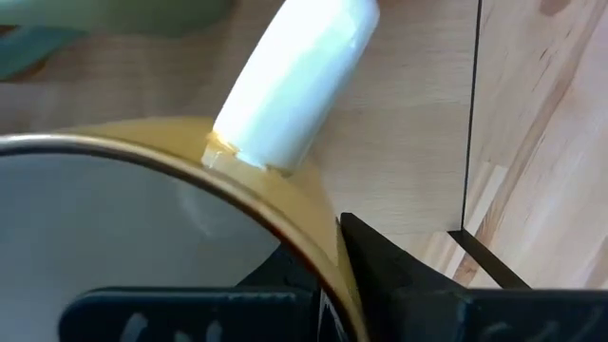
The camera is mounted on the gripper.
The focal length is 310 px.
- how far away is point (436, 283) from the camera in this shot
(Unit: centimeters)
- 5.9 centimeters
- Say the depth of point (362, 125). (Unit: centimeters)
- 15.7 centimeters
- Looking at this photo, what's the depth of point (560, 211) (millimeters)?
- 216 millimeters
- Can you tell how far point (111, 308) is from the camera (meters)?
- 0.034 meters
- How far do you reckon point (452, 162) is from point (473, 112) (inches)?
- 1.1 inches
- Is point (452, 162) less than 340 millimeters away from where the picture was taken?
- yes
